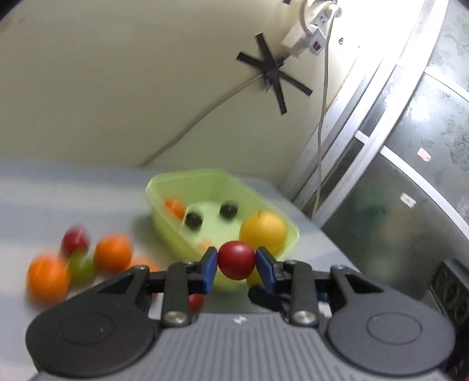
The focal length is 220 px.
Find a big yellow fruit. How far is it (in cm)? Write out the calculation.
Position in the image: (264, 230)
Edge pixels: (242, 223), (286, 237)
Apparent size = sqrt((286 - 242)^2 + (237 - 223)^2) = 46 px
Actual size ≈ 6.2 cm
Distance from the camera = focal length * actual size / apparent size = 220 * 6.2 / 46 = 29.7 cm
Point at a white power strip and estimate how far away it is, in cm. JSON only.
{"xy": [304, 38], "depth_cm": 29.6}
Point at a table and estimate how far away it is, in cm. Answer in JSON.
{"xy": [73, 190], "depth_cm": 24.0}
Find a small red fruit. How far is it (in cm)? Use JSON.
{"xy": [236, 260], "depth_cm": 13.4}
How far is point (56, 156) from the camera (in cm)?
26.3
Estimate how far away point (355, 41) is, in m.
0.424
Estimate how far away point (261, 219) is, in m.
0.281
